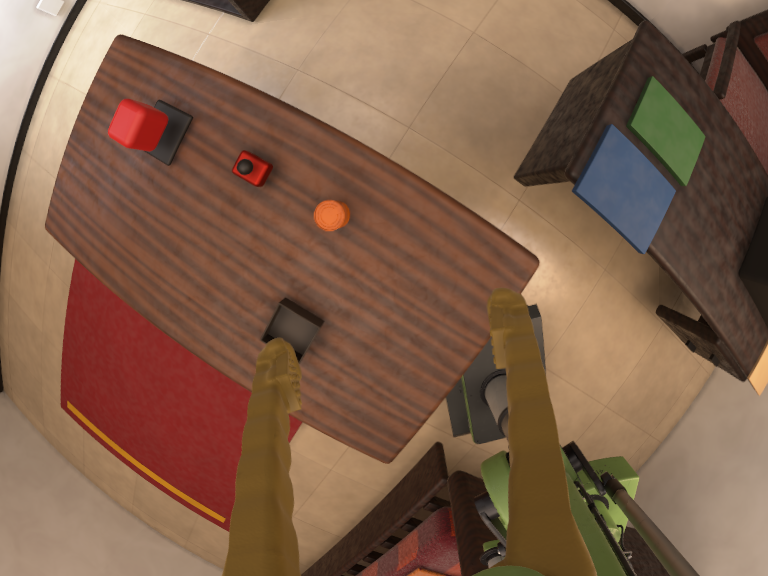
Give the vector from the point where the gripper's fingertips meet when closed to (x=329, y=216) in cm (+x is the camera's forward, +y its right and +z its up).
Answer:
(50.5, -11.1, 16.5)

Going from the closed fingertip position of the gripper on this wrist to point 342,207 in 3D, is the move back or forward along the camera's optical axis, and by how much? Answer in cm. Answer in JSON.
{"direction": "forward", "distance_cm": 50.5}

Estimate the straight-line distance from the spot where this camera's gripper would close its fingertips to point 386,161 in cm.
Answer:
63.0

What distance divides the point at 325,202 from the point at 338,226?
55 mm

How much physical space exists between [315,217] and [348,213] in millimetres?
84

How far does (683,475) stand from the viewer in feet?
4.829

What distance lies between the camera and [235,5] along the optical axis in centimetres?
114.0

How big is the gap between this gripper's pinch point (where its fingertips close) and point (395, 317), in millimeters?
634

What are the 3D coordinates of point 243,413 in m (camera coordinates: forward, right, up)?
(1.791, -0.797, -0.712)

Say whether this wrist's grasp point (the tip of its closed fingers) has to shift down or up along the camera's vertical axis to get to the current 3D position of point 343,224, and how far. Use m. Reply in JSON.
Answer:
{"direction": "up", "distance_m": 0.156}

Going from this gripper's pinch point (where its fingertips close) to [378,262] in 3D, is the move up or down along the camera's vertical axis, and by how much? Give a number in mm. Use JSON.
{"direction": "up", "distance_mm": 81}

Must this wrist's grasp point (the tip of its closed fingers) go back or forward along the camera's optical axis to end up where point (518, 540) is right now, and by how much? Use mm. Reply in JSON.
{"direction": "back", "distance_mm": 125}

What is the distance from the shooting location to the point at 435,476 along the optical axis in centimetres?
145.4

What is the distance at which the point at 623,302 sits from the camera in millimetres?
1583

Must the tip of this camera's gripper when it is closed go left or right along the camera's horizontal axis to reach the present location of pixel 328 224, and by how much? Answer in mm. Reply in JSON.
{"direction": "left", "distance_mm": 113}

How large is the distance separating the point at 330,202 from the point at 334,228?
0.172 feet

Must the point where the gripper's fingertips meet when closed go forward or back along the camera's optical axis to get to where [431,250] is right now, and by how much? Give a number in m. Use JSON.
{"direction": "forward", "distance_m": 0.594}

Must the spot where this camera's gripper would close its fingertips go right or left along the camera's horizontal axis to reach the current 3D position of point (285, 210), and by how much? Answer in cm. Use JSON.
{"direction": "left", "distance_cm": 22.6}

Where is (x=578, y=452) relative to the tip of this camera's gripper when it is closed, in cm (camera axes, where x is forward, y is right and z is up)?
(16.2, 22.3, -16.7)

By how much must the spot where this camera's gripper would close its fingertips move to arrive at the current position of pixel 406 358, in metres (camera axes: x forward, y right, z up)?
(0.656, 0.050, -0.145)
